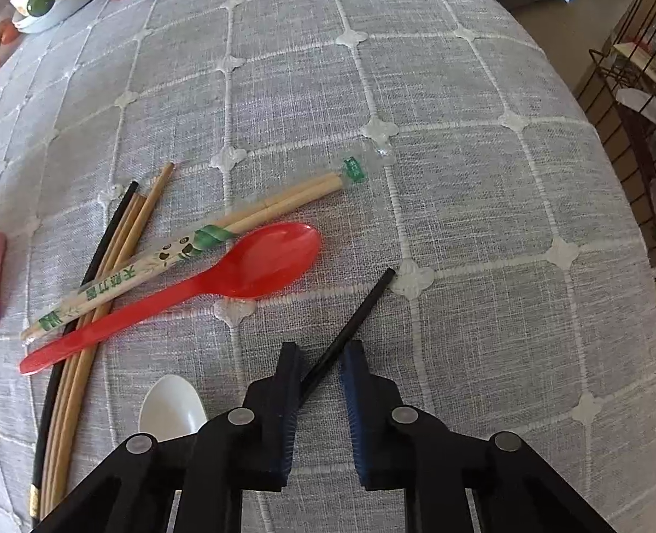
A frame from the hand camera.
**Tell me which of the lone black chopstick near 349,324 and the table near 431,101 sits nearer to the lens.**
The lone black chopstick is closest.

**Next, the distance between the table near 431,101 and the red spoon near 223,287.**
approx 5.1 inches

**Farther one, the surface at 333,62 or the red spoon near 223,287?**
I'd go with the surface at 333,62.

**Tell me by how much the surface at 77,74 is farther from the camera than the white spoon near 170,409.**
2.7 inches behind.

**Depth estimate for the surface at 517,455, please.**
The camera is 2.3 inches from the surface at 517,455.

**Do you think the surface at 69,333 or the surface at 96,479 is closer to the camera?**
The surface at 96,479, I think.

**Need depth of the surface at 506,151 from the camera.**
Approximately 5.4 inches.

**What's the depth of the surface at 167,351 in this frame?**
5.1 inches or so.

